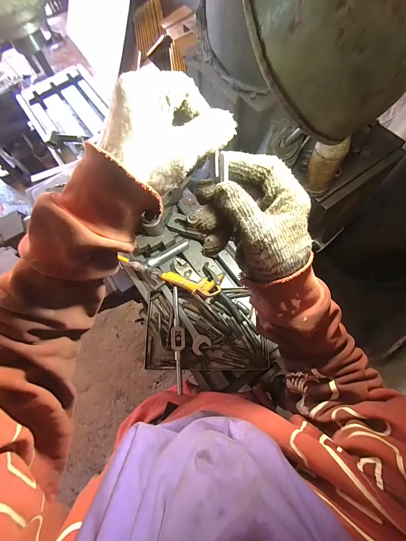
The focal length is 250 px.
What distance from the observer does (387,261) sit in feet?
3.57

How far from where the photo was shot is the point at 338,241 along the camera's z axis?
4.252 ft

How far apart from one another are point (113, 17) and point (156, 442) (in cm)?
283.9

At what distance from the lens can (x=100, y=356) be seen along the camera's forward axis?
1.34 m

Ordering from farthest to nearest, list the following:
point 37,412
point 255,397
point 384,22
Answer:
point 255,397 → point 37,412 → point 384,22

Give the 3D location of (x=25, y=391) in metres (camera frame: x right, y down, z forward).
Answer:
(-0.153, 0.104, 0.212)

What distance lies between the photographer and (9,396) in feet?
0.69

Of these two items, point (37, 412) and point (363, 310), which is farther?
point (363, 310)

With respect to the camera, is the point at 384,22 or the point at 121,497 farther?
the point at 121,497

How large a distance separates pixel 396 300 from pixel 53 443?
1.25 m

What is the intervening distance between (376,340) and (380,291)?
22.2 centimetres

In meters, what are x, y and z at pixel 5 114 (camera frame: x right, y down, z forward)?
(-1.254, -0.993, 1.565)

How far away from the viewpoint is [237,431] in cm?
27.9

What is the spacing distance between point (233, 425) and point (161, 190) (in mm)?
272

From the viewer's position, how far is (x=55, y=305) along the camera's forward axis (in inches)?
8.41

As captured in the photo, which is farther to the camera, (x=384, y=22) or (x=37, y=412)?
(x=37, y=412)

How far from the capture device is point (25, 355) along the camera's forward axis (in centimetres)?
20.5

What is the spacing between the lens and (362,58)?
12.8 cm

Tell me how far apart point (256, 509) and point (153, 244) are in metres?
0.48

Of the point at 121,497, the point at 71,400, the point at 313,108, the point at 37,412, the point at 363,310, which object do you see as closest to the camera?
the point at 313,108

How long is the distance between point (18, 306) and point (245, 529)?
0.737 feet

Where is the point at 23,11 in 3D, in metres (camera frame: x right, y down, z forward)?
(-0.222, -0.322, 0.305)

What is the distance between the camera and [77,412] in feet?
4.00
